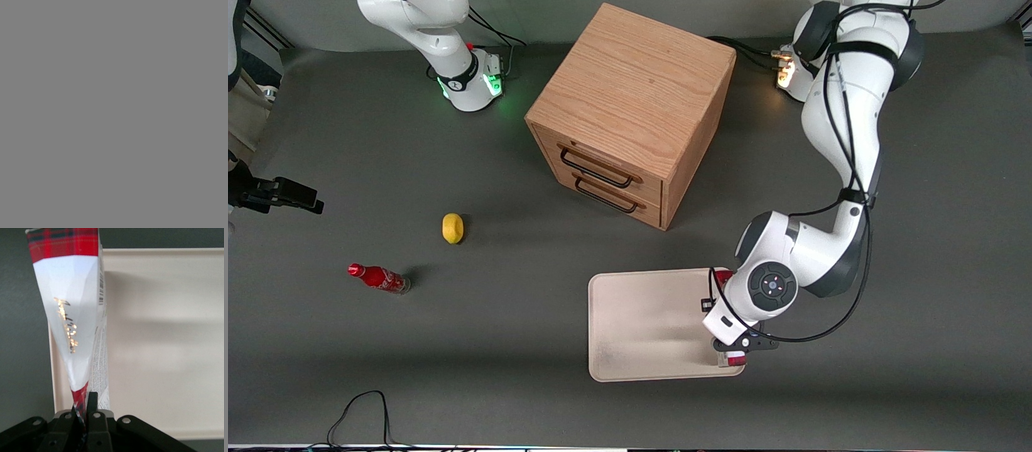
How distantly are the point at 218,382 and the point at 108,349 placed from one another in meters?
0.169

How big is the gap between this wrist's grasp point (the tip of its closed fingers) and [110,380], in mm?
101

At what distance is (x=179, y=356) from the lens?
10.28 inches

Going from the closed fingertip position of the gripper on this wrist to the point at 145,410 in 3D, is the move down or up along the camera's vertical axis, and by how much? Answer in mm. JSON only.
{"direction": "down", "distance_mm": 52}

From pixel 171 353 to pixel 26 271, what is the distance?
22.2cm

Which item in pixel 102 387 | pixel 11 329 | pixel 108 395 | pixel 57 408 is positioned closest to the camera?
pixel 102 387

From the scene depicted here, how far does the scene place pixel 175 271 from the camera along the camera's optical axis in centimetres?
23.8

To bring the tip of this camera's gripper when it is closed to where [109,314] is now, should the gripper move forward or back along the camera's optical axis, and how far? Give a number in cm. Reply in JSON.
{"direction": "forward", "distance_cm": 7.8}

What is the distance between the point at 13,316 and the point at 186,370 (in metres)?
0.253

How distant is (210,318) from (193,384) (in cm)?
9.7

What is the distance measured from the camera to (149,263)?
0.233 metres

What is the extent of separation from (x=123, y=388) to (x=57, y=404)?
9.9 cm

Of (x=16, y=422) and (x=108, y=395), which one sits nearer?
(x=108, y=395)

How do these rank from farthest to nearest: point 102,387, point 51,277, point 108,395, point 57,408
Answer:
point 57,408 → point 108,395 → point 102,387 → point 51,277

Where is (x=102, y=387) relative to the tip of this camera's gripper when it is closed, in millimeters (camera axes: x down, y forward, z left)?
(-8, 17, -14)

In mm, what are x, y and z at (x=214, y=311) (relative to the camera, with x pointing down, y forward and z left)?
(-38, 253, -137)

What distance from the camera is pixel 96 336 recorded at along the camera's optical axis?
0.352ft

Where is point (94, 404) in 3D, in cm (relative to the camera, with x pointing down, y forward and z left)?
(4.8, 13.4, 1.3)

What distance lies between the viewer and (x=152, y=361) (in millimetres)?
259

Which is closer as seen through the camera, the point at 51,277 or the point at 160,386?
the point at 51,277

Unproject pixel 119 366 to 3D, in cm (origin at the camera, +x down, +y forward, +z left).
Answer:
(3.8, 25.7, -1.0)

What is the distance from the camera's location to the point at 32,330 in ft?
0.781

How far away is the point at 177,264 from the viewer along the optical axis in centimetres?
23.7

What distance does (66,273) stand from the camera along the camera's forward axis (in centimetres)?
8.8

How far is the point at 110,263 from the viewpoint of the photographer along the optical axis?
0.229m

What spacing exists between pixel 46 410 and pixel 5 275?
0.196 m

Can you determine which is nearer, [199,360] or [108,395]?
[108,395]
